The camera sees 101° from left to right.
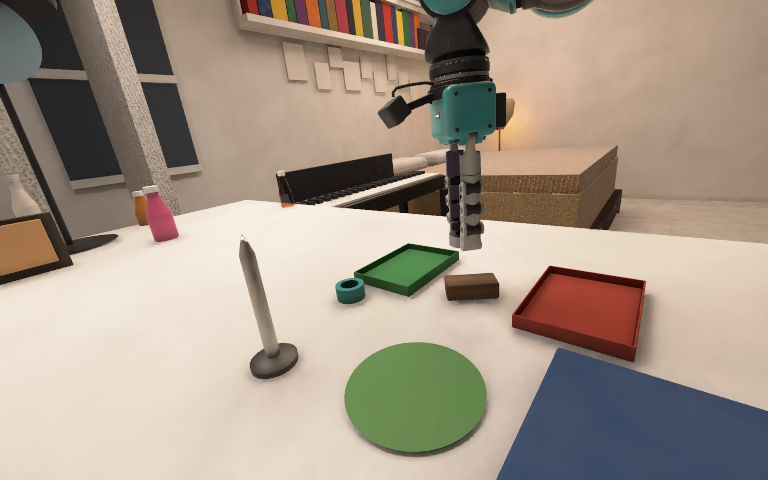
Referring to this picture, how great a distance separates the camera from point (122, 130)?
5.484 ft

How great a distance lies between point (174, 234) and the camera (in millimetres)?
886

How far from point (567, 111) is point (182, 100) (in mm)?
3927

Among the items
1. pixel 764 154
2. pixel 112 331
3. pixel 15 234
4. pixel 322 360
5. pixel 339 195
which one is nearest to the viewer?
pixel 322 360

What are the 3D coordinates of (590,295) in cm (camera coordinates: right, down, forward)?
(24.2, 6.5, 37.1)

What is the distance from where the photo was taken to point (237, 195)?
2652mm

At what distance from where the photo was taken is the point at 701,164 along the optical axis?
3.158m

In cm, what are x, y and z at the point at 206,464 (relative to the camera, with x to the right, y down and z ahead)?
(-12.8, 16.1, 22.8)

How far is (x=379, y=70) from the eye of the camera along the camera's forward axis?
373.7cm

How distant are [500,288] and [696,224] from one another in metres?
3.294

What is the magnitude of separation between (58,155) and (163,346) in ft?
7.449

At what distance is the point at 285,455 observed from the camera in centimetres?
22.8

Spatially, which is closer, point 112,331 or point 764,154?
point 112,331

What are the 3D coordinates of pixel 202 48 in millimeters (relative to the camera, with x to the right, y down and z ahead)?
(-1333, -1406, 2327)

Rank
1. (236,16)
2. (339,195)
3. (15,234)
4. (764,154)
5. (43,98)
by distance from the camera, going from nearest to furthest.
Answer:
(15,234) → (339,195) → (43,98) → (236,16) → (764,154)

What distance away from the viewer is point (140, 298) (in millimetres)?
522

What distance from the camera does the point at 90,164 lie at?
1.925 metres

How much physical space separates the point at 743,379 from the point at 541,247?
30.9cm

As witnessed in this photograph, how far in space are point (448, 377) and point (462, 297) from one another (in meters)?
0.139

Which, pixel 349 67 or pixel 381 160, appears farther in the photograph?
pixel 349 67

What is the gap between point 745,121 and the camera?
289.2 cm

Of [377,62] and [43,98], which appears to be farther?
[377,62]

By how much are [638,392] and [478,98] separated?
10.88 inches
